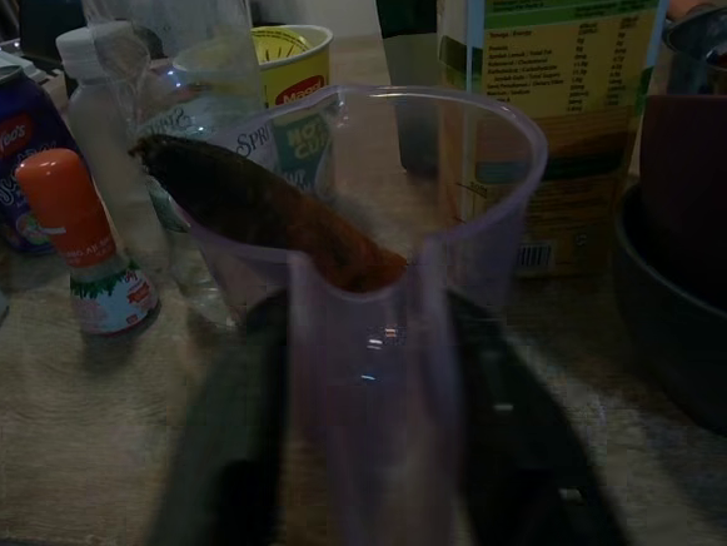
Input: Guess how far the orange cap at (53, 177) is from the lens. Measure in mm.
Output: approx. 221 millimetres
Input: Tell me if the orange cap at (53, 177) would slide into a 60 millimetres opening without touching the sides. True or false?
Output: true
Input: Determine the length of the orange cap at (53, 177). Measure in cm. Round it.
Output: approx. 6 centimetres
